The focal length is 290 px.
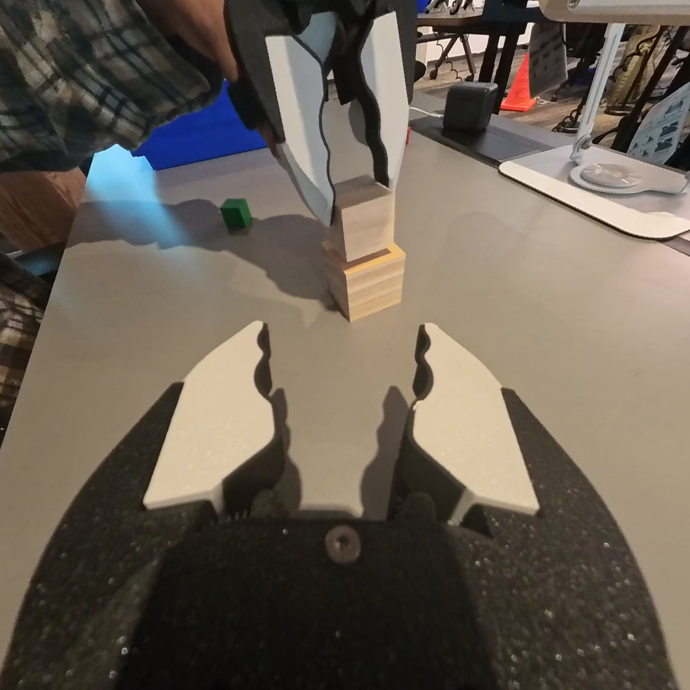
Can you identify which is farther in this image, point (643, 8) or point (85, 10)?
point (643, 8)

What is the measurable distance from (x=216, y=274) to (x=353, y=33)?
226mm

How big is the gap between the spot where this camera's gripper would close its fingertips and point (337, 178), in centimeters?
38.0

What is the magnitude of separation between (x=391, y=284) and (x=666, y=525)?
0.208 metres

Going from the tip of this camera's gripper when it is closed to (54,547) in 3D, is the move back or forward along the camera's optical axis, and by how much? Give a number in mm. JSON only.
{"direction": "back", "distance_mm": 92}

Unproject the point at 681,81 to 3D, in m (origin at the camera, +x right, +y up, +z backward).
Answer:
(1.451, 1.137, -1.248)

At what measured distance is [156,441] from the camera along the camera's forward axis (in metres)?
0.070

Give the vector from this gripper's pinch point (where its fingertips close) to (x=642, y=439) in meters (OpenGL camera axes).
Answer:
(0.177, -0.066, -0.028)

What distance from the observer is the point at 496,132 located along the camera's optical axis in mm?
511

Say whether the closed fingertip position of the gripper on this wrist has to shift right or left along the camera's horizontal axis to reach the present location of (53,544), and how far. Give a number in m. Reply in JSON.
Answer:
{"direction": "left", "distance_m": 0.052}

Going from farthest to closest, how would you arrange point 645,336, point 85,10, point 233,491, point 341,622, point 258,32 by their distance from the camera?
point 645,336
point 85,10
point 258,32
point 233,491
point 341,622

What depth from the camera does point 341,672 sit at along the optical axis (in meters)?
0.037

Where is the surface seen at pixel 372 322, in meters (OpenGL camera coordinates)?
(0.023, 0.020, -0.248)

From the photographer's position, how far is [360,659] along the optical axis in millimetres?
38

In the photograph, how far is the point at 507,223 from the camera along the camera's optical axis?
328 mm

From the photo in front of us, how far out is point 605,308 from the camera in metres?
0.238

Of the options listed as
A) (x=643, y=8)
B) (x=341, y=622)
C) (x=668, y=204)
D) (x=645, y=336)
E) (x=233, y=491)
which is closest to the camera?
(x=341, y=622)

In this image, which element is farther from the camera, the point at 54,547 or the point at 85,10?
the point at 85,10

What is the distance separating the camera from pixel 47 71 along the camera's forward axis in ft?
0.637

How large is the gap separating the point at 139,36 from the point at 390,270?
0.704 feet

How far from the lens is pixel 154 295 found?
29.2 centimetres

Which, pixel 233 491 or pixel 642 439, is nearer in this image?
pixel 233 491

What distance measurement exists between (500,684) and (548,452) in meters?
0.048

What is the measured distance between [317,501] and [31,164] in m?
0.394

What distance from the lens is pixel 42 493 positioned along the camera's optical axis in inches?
6.98

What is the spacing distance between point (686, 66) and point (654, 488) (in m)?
2.038

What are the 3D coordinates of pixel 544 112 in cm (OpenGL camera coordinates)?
(198.2, 230.2, -286.9)
